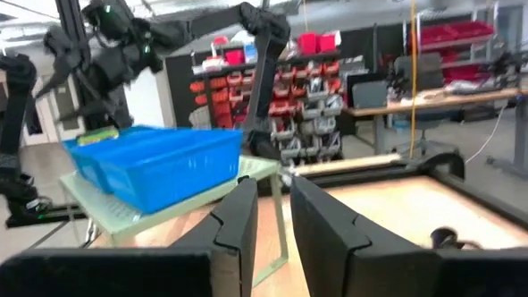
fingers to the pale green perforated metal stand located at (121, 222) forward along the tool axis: 0.145 meters.
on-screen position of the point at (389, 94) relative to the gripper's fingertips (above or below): Above.
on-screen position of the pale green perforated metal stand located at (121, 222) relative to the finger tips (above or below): Below.
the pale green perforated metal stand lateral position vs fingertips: 0.135 meters to the left.
